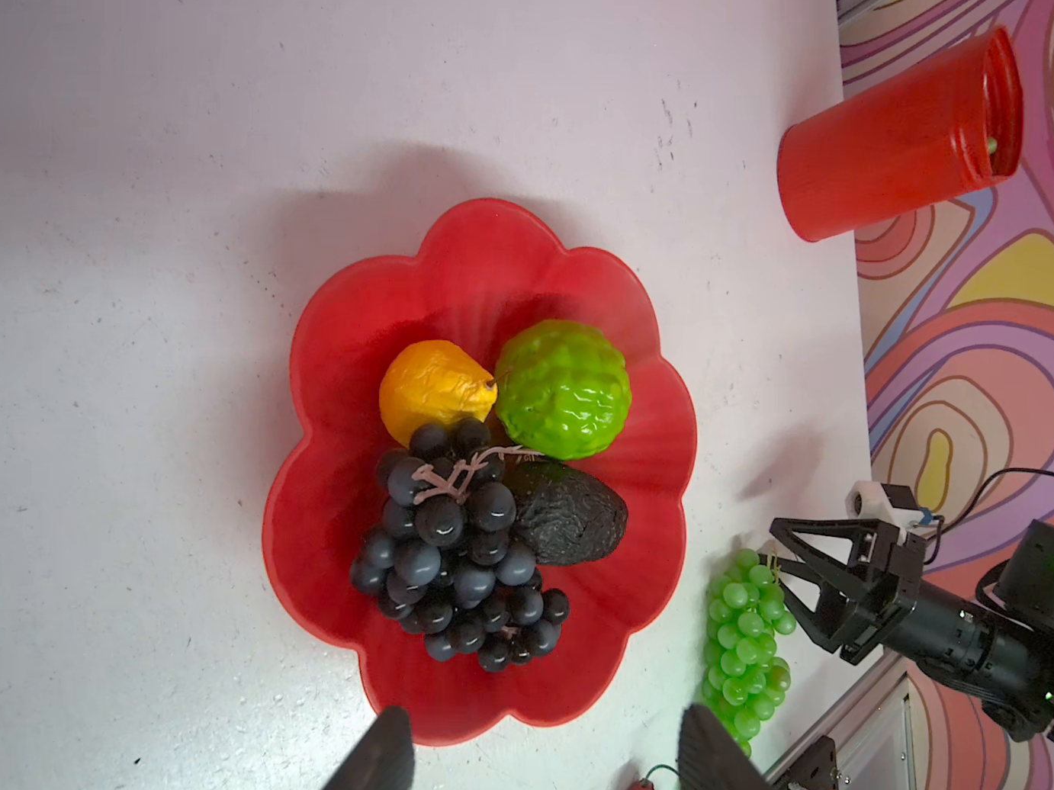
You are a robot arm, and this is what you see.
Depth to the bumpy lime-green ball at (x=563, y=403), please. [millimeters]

259 mm

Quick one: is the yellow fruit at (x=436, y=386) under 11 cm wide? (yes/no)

yes

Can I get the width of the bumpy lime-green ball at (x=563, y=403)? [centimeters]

7.4 cm

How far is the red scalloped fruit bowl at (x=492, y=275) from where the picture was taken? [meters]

0.274 m

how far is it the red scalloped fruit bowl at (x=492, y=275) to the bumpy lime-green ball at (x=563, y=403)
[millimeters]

77 mm

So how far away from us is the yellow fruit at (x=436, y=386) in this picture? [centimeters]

23.2 cm

